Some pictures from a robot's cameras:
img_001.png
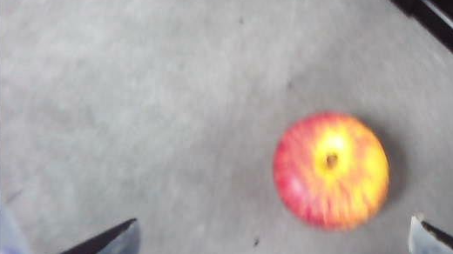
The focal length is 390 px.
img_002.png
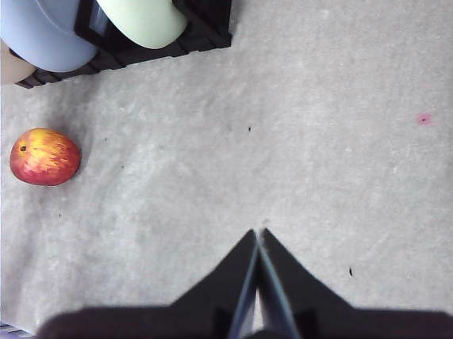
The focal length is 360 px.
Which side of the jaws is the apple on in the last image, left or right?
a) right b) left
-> b
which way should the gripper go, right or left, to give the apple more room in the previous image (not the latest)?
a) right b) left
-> b
